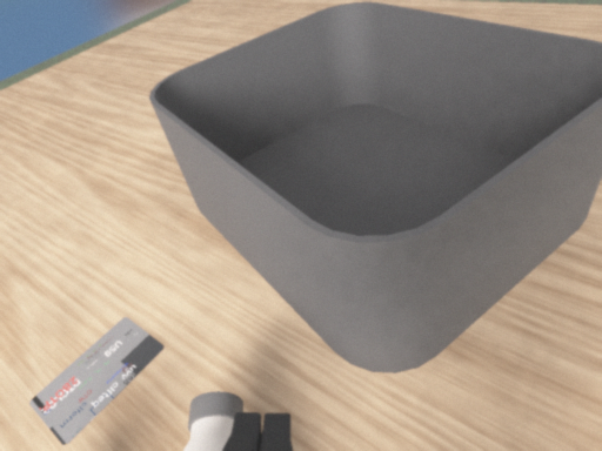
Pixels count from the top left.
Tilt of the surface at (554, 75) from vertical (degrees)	0
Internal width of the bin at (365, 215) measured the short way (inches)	10
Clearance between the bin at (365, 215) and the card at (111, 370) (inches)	4
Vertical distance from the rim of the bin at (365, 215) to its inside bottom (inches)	5
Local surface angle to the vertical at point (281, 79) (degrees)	0
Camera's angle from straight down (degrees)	48
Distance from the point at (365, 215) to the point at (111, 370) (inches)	9
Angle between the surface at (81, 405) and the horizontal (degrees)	0
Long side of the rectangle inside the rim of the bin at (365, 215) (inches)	12
